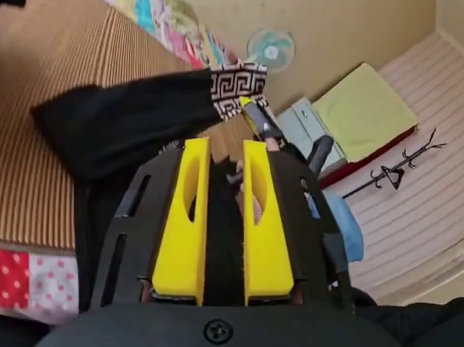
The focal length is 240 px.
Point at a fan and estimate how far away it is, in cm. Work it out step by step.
Position in the image: (275, 50)
Endpoints: (252, 36), (292, 61)
Span in the image = sqrt((292 - 252)^2 + (61 - 36)^2) = 47 px
True span: about 33.8 cm
Depth = focal length * true span / span in the image = 240 * 33.8 / 47 = 172.6 cm
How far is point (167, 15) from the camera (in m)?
1.138
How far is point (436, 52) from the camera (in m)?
2.222
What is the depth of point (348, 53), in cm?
222.2
